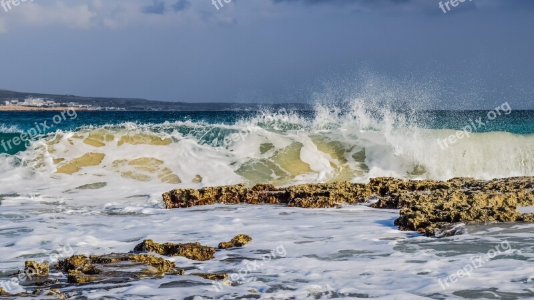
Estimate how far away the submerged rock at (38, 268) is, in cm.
558.6
